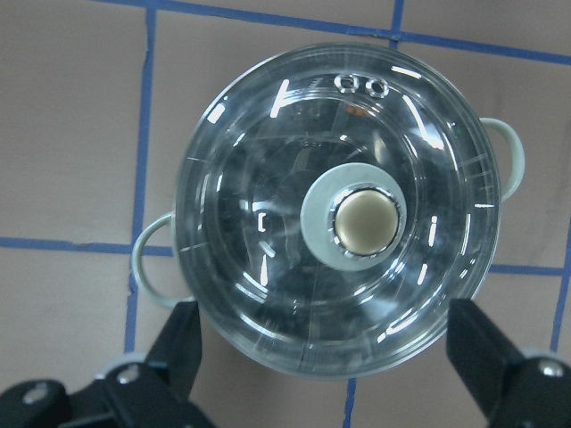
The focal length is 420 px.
Please give distance of the point at (311, 402) from the point at (80, 246). Use metres.

around 0.292 m

Please give distance of the point at (467, 109) from the point at (235, 137). Use metres.

around 0.161 m

Please give distance of the point at (531, 65) from the point at (14, 287). Use metres.

around 0.578 m

How much distance separates the camera from the point at (14, 287)? Use metres.

around 0.404 m

Estimate how far from the lens the point at (531, 65) is. Use metres.

around 0.449 m

Of the point at (311, 402) and the point at (467, 109), which has the smaller depth?

the point at (467, 109)

